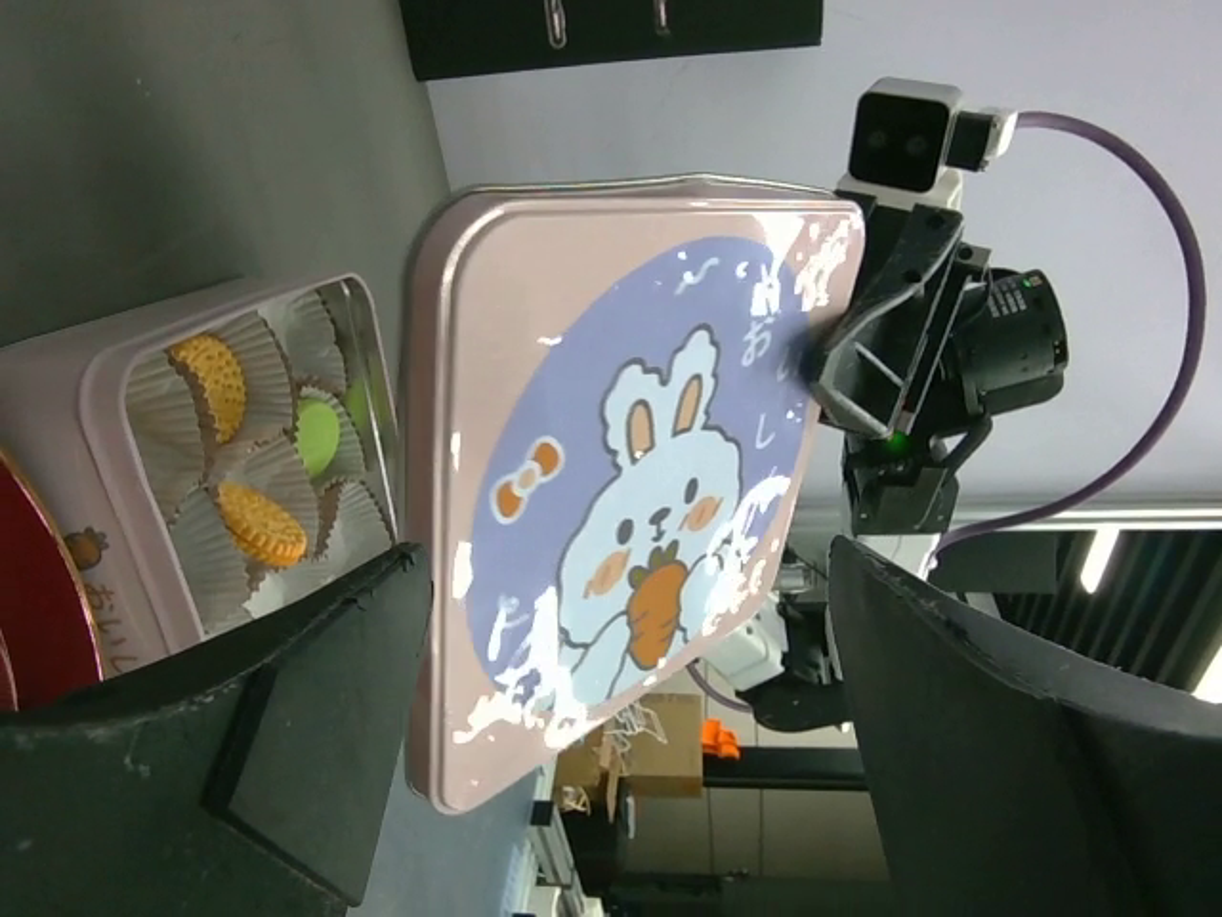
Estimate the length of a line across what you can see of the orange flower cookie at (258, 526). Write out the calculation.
Real size ≈ 4.4 cm
Opposite edges: (217, 497), (301, 557)
Size in pixels = √((301 − 217)² + (557 − 497)²) = 103 px
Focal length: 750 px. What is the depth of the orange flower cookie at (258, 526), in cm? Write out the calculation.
Distance from the camera = focal length × real size ÷ size in pixels = 750 × 4.4 ÷ 103 = 32.0 cm
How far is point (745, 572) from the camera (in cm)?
31.0
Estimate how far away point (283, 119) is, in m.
0.405
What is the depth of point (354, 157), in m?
0.488
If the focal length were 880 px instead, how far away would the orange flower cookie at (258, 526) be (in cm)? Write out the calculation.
Distance from the camera = focal length × real size ÷ size in pixels = 880 × 4.4 ÷ 103 = 37.6 cm
